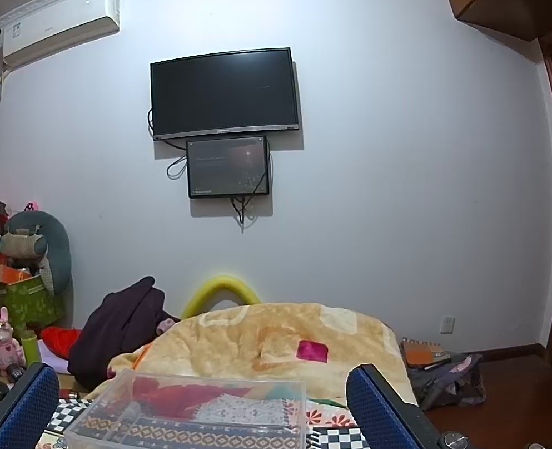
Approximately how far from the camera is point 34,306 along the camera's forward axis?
142.7cm

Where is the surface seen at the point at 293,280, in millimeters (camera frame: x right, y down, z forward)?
(91, 281, 1751)

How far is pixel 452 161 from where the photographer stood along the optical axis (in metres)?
1.70

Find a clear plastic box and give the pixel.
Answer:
(194,419)

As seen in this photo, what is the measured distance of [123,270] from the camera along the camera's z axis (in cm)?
175.1

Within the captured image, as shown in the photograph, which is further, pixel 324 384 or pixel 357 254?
pixel 357 254

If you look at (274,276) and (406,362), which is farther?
(274,276)

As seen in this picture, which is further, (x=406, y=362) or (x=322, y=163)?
(x=322, y=163)

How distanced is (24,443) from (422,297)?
1933mm

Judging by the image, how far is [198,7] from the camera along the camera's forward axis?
164.8 centimetres

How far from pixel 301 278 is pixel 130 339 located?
1.00 m

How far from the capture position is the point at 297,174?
1712mm

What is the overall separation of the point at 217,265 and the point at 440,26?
194.9 centimetres

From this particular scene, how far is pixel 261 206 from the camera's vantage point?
172.5 centimetres

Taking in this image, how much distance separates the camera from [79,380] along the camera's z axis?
0.87 meters

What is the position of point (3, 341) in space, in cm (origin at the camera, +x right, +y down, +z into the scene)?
(-94.7, 39.2, 87.4)

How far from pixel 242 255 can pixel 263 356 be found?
0.92m

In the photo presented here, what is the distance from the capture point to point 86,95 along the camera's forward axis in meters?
1.69
